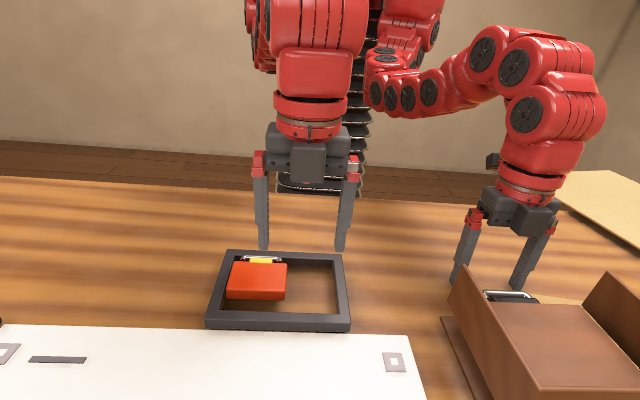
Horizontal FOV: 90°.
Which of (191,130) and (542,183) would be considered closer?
(542,183)

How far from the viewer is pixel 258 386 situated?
30.7cm

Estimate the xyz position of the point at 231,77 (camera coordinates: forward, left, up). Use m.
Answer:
(2.256, 0.625, 0.865)

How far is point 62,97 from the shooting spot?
2284mm

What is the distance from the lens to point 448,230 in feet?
1.912

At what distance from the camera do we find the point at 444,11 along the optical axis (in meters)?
2.093

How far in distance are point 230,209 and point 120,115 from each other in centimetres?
231.1

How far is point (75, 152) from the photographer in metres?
2.365

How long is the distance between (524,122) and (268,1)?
291mm

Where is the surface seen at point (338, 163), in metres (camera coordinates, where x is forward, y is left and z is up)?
(0.316, -0.018, 0.036)

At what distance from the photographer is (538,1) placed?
2.083 meters

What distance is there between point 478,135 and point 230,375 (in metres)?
2.698

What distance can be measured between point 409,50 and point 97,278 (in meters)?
0.767

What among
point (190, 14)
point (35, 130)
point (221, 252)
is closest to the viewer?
point (221, 252)

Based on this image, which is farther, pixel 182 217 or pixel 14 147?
pixel 14 147

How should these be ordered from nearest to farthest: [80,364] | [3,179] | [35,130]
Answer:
[80,364]
[3,179]
[35,130]

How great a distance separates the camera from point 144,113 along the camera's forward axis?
7.753 ft

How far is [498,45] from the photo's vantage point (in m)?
0.380

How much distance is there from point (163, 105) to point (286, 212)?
7.160 feet

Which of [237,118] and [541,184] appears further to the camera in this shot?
[237,118]

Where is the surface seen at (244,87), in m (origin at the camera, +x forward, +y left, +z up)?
(2.294, 0.542, 0.808)

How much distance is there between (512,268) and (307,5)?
48.6 cm

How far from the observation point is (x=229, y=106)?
2.359 meters
